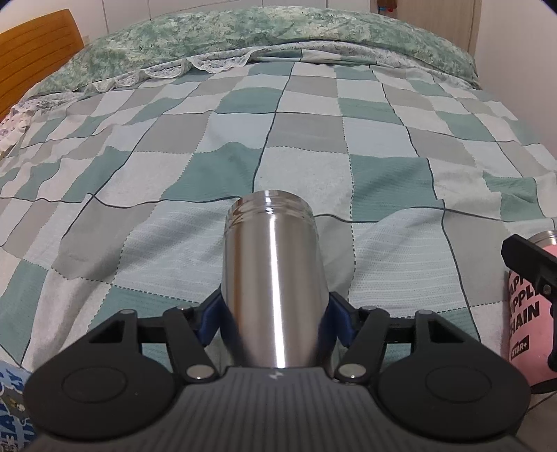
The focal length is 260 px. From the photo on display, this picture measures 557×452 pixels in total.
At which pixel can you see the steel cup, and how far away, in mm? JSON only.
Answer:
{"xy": [273, 278], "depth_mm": 120}

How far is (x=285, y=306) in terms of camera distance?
0.368ft

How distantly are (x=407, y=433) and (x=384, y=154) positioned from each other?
0.306 m

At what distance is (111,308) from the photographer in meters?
0.169

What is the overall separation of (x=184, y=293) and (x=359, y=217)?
0.513ft

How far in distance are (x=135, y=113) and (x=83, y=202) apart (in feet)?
0.932

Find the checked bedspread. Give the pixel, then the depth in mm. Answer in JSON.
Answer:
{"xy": [383, 174], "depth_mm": 256}

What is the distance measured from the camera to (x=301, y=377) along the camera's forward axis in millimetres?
59

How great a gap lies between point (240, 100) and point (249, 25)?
1.442 feet

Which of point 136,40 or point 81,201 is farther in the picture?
point 136,40

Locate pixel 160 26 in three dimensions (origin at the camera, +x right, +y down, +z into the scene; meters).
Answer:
(-0.433, -0.755, 0.658)

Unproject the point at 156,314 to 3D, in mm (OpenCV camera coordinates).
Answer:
(-88, 59, 168)

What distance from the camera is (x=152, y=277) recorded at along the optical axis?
7.40 inches

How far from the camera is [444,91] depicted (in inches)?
18.94

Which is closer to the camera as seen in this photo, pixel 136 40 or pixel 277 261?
pixel 277 261

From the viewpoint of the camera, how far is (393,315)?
162mm

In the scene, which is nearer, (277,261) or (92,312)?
(277,261)

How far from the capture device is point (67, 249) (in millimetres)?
193

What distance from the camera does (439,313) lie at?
0.526 feet
